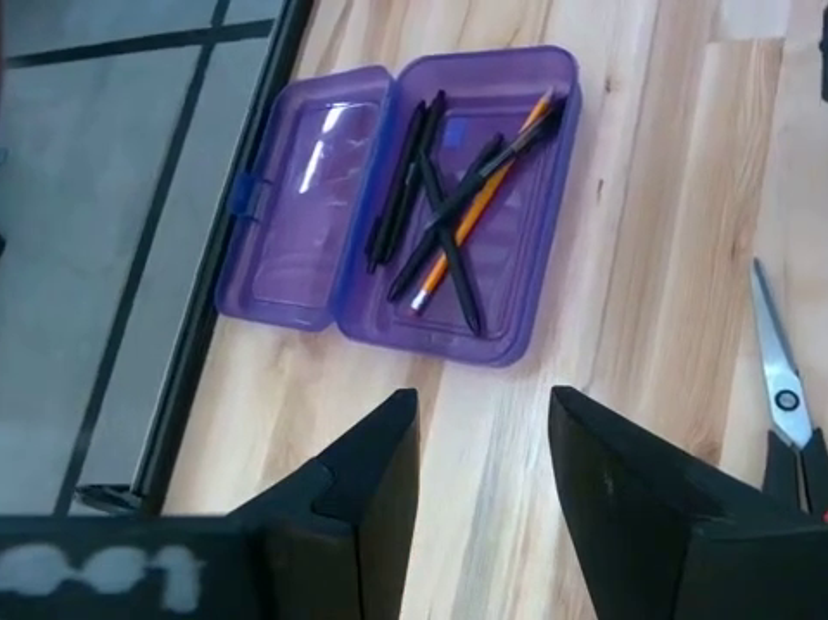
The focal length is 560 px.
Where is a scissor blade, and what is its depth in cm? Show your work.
Location: (782, 372)
Endpoints: (753, 269), (798, 448)
Apparent size = √((798 − 753)² + (448 − 269)²) = 185 px
True size ≈ 9.9 cm
Distance from the camera = focal length × true size / apparent size = 560 × 9.9 / 185 = 30.0 cm
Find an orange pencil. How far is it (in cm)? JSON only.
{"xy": [481, 201], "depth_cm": 39.1}
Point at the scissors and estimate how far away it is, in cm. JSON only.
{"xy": [797, 465], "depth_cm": 28.2}
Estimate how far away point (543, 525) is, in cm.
33.2
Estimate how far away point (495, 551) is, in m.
0.34
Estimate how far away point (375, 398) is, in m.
0.40
